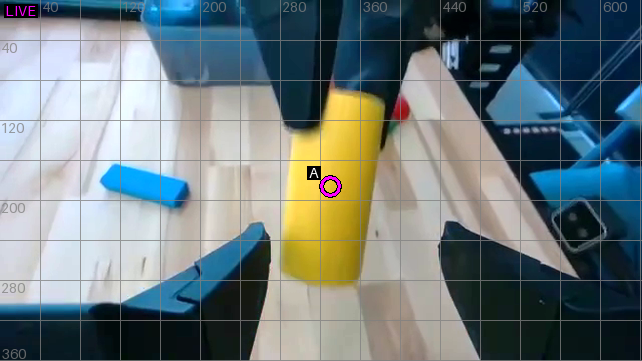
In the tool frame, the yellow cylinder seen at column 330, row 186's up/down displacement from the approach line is 2.1cm up.
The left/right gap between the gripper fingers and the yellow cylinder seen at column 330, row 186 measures 0.8cm to the left.
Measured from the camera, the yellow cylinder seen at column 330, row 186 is 9.9cm away.
